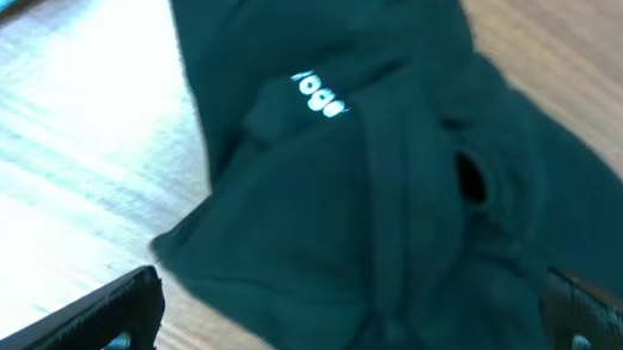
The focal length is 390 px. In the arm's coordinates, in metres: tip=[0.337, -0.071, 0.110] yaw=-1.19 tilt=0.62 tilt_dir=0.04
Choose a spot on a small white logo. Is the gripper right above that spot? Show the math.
Small white logo: pixel (310, 86)
Going straight down, the gripper lands at: (301, 238)
Offset right in the picture ~ 0.003 m
Offset up in the picture ~ 0.083 m
Picture right, in the arm's axes = (cos(yaw), sin(yaw)) = (cos(-1.19), sin(-1.19)) = (0.372, -0.928)
Picture up, in the arm's axes = (-sin(yaw), cos(yaw)) = (0.928, 0.372)
Move = offset right * picture right + offset up * picture up = 0.003 * (0.372, -0.928) + 0.083 * (0.928, 0.372) = (0.078, 0.028) m
New position = tip + move = (0.337, -0.071) + (0.078, 0.028) = (0.415, -0.043) m
Length of the move = sqrt(0.078**2 + 0.028**2) = 0.083 m
Lined up (within 0.02 m)? 0.083 >= 0.02, so no
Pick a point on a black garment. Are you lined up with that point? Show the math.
Black garment: pixel (483, 178)
Going straight down, the gripper lands at: (301, 238)
Offset right in the picture ~ 0.104 m
Offset up in the picture ~ 0.033 m
Picture right, in the arm's axes = (cos(yaw), sin(yaw)) = (cos(-1.19), sin(-1.19)) = (0.372, -0.928)
Picture up, in the arm's axes = (-sin(yaw), cos(yaw)) = (0.928, 0.372)
Move = offset right * picture right + offset up * picture up = 0.104 * (0.372, -0.928) + 0.033 * (0.928, 0.372) = (0.069, -0.084) m
New position = tip + move = (0.337, -0.071) + (0.069, -0.084) = (0.406, -0.155) m
Length of the move = sqrt(0.069**2 + (-0.084)**2) = 0.109 m
Lined up (within 0.02 m)? 0.109 >= 0.02, so no
